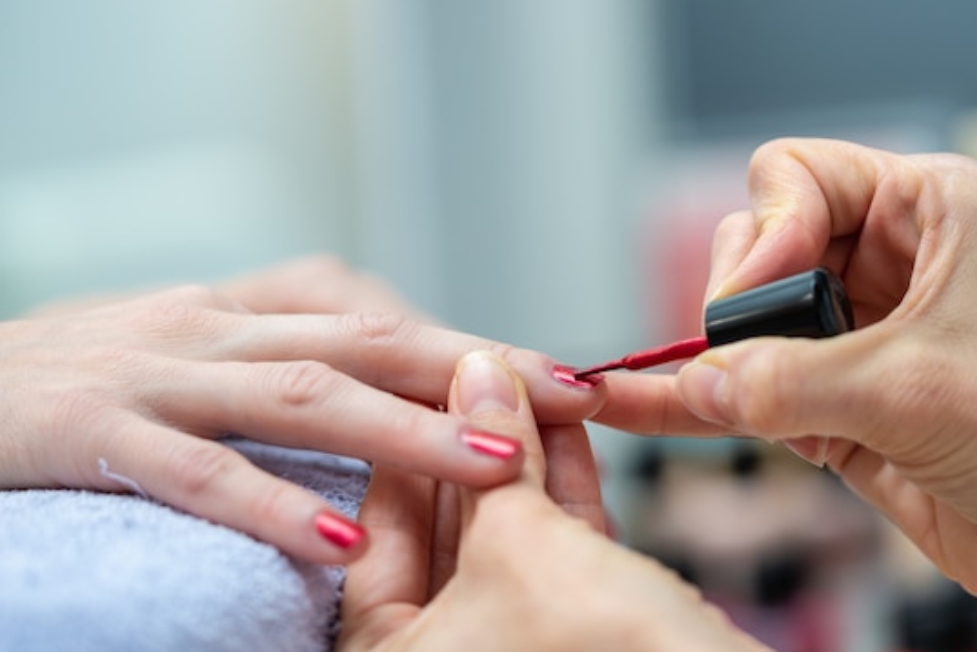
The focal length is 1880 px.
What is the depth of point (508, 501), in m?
0.365
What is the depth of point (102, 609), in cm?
34.8
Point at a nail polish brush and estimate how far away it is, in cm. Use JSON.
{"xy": [755, 319], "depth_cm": 39.2}
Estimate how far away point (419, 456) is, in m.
0.382
